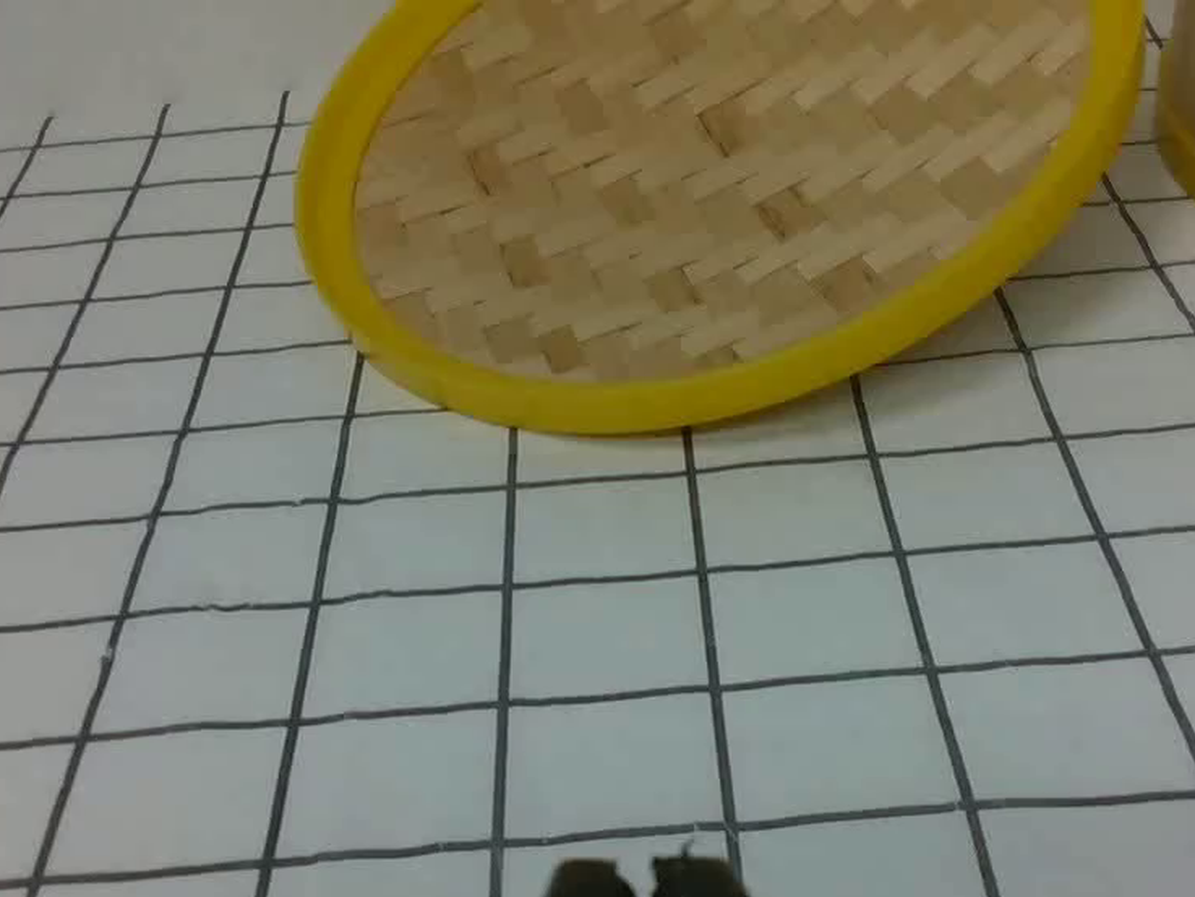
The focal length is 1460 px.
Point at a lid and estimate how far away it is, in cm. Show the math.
Position in the image: (702, 213)
Edges: (295, 218), (1069, 218)
Size in pixels = 1069 − 295 = 774 px
Physical size ≈ 23.0 cm
Depth = focal length × physical size ÷ size in pixels = 1460 × 23.0 ÷ 774 = 43.4 cm
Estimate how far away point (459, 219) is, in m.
0.461
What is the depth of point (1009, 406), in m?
0.388
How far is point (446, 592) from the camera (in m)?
0.353
